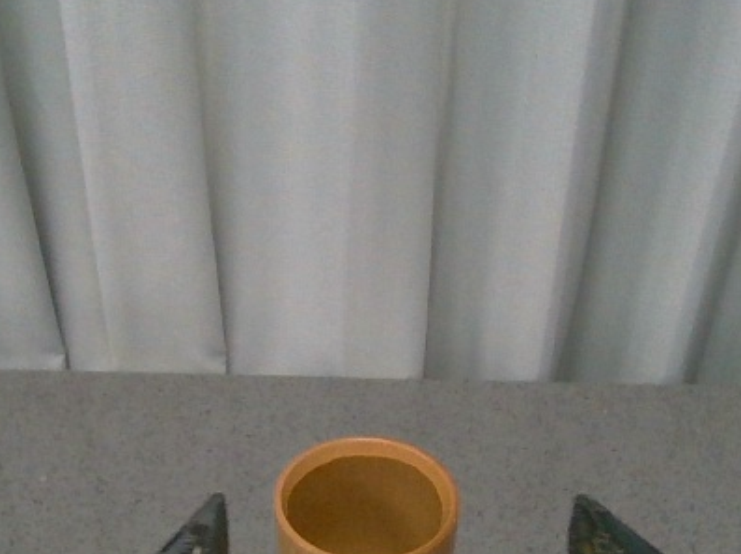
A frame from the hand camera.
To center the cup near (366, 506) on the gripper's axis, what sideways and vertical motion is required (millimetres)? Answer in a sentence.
Go 13 millimetres to the right and 185 millimetres down.
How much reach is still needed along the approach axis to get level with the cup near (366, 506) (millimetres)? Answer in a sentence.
That'd be 206 millimetres.
